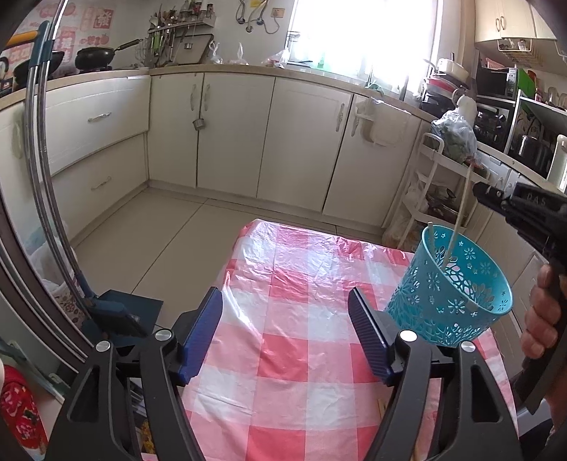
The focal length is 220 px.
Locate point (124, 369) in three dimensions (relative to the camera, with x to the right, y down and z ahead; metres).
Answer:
(-0.060, 0.052, 0.056)

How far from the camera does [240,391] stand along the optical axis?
7.06 inches

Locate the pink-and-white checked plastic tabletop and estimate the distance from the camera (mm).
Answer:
(300, 287), 315 mm

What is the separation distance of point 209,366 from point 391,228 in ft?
3.598

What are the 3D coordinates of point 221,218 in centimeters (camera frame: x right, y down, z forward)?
(-33.2, -6.4, 116.3)

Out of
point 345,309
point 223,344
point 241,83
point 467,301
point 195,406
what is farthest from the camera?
point 241,83

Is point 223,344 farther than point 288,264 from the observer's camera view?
No

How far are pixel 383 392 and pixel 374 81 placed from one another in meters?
1.720

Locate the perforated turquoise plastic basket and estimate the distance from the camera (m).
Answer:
(445, 305), 0.138 m

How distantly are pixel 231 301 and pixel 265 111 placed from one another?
0.963 m

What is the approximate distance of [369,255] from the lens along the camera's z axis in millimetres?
405

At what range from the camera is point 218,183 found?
1216 mm

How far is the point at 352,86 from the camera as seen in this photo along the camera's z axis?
848 millimetres

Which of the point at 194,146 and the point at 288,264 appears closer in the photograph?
the point at 288,264

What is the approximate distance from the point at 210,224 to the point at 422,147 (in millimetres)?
1124

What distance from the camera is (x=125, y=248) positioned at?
843 mm

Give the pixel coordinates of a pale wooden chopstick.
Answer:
(461, 210)

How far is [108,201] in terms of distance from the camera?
921 mm

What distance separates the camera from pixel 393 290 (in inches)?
13.42

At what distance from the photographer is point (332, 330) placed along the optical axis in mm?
263
